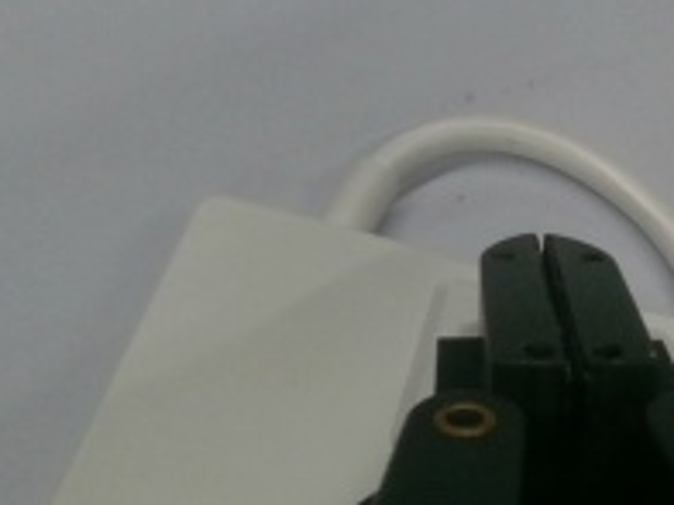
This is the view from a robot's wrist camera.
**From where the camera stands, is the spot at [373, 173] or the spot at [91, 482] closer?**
the spot at [91, 482]

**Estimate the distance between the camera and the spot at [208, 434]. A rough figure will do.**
about 111 millimetres

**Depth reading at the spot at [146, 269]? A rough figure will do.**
about 151 millimetres

